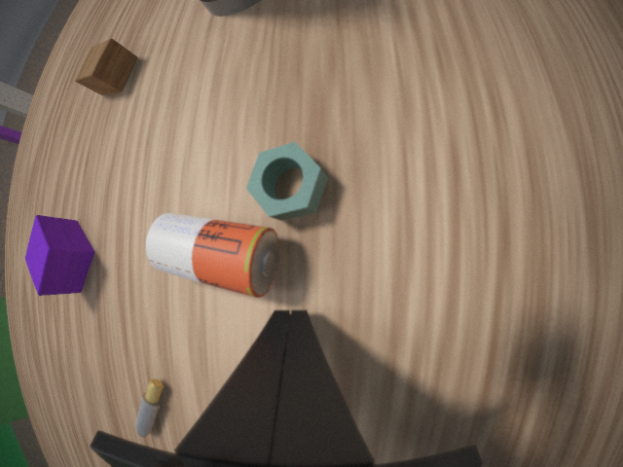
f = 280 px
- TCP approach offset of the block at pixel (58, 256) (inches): 0.8
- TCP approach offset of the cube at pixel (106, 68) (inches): 3.2
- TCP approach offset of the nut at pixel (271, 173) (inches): 1.0
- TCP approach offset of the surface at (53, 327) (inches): 1.4
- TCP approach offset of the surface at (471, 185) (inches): 0.5
